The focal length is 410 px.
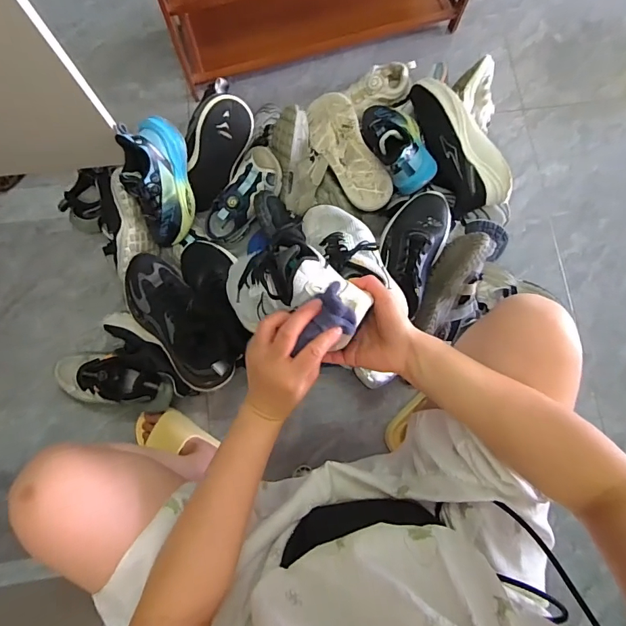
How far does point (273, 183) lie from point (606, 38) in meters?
0.951

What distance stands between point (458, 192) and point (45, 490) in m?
0.762

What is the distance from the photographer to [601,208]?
3.022 feet

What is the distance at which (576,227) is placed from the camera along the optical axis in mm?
927

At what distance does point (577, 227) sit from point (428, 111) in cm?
44.0

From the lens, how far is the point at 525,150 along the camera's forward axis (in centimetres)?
95.7

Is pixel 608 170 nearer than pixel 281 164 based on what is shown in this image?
No

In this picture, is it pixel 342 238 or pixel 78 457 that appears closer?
pixel 78 457

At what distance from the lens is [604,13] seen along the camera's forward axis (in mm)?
1054

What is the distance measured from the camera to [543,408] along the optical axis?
37.7 centimetres

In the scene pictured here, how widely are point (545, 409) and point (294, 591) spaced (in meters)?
0.295

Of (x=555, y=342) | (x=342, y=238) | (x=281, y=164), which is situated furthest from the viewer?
(x=281, y=164)

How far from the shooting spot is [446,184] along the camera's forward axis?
794mm

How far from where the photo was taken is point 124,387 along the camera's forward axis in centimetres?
76.8

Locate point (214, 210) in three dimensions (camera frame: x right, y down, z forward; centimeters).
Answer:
(-19.9, -20.9, 82.1)

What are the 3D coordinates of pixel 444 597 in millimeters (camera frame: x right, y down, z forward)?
(104, 224, 325)

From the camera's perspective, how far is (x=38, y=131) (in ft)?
3.117

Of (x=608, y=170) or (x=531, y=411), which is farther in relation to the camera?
(x=608, y=170)

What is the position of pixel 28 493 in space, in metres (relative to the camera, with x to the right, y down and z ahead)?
(-0.259, 0.164, 0.369)

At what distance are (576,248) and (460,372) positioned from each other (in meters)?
0.700

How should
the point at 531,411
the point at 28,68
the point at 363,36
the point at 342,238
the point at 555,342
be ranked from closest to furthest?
1. the point at 531,411
2. the point at 555,342
3. the point at 342,238
4. the point at 28,68
5. the point at 363,36

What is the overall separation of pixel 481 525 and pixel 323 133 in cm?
74.6

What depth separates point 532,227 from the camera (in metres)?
0.929
